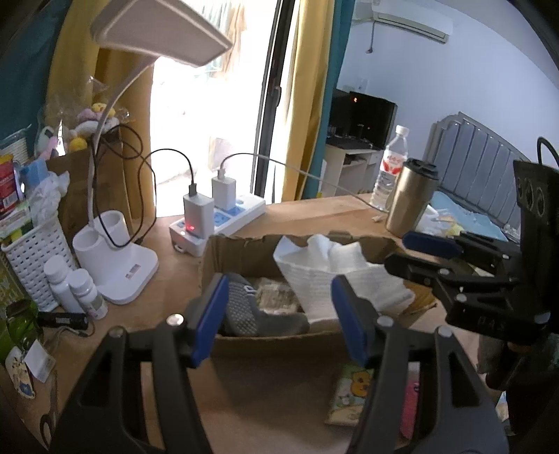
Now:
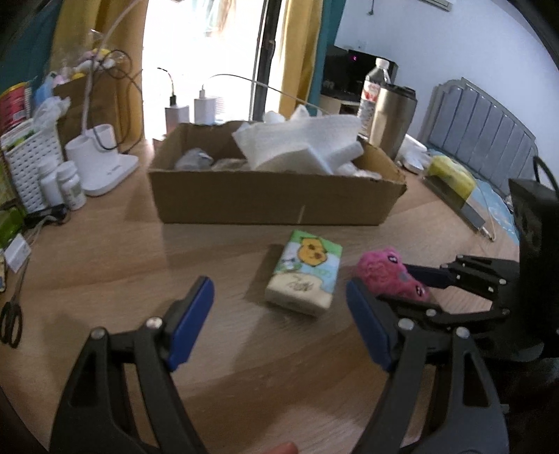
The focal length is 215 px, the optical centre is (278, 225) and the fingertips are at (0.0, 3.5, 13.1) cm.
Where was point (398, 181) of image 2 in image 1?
[430, 304]
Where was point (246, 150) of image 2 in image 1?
[295, 286]
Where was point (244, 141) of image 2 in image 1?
[295, 279]
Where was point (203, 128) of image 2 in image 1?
[236, 241]
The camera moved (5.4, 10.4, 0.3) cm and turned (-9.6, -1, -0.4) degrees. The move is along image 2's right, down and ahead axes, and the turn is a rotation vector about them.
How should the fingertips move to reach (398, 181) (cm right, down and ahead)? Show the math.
In image 1: (430, 304)
Lens distortion: too large to triangulate
Estimated depth ~ 21.1 cm
Right of the camera ~ 13.6 cm
Down from the camera ~ -5.0 cm
From the fingertips = (right, down, depth) - fingertips = (13.6, -5.0, 21.1) - (0.0, 3.5, 13.1) = (13.6, -8.5, 8.0) cm
Between the fingers? no
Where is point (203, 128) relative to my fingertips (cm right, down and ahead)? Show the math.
In image 1: (236, 241)
Lens distortion: too large to triangulate
Estimated depth ~ 24.6 cm
Right of the camera ~ -9.7 cm
Down from the camera ~ -12.7 cm
From the fingertips = (right, down, depth) - fingertips = (-9.7, -12.7, 24.6) - (0.0, 3.5, 13.1) = (-9.7, -16.2, 11.5) cm
Between the fingers? no
